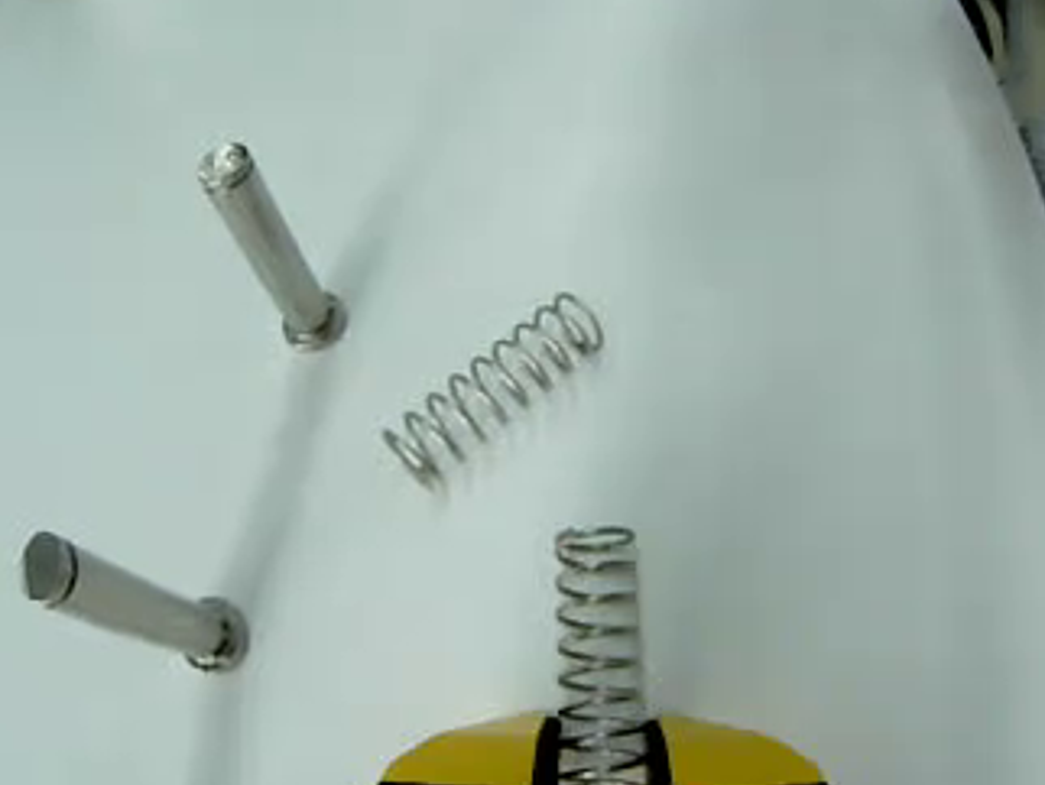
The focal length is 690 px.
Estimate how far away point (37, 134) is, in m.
0.218
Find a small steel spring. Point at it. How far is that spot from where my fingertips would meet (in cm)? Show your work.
Where the fingertips would meet: at (606, 743), depth: about 11.6 cm
Small steel spring: at (598, 559), depth: about 13.6 cm
Forward = object depth - fingertip depth = 13.6 - 11.6 = 2.0 cm
Right of the fingertips: about -0.1 cm
Down from the fingertips: about -3.1 cm
Distance = sqrt(forward^2 + right^2 + down^2) = sqrt(2.0^2 + (-0.1)^2 + (-3.1)^2) = 3.7 cm
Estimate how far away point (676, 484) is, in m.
0.144
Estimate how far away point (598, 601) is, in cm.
13.2
